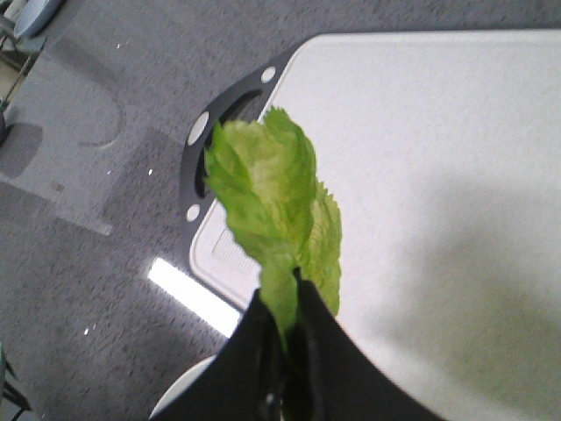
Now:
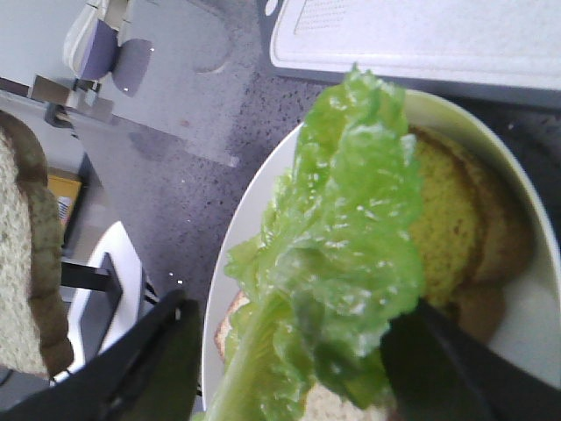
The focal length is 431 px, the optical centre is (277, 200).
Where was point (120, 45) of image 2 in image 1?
[8, 125]
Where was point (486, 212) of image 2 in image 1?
out of view
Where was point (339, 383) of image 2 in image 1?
out of view
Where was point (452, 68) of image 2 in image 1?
hidden
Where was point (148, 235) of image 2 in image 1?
[36, 378]
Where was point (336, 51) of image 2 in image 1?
[246, 292]
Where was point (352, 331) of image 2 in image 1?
out of view
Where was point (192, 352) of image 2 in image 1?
on the gripper
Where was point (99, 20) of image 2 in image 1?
out of view
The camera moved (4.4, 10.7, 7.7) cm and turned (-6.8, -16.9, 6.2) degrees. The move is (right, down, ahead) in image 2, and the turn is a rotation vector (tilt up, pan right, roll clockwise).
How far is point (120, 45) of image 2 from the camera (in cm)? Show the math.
Same point in image 1: (8, 125)
Lens distortion: small
With the camera's turn undone = (8, 125) rotated by (6.8, 16.9, -6.2) degrees = (149, 104)
Parallax in y = 104 - 45 = 59 px
Pixels from centre = 104 - 200 = -96 px
Depth = (focal length * move down - pixels from centre * move ahead) / parallax = (431 * 10.7 - (-96) * 7.7) / 59 = (4611.7 - (-739.2)) / 59 = 5350.9 / 59 = 90.7 cm
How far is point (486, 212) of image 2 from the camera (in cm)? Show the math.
Same point in image 1: out of view, so can't triangulate
Depth ≈ 11.9 cm
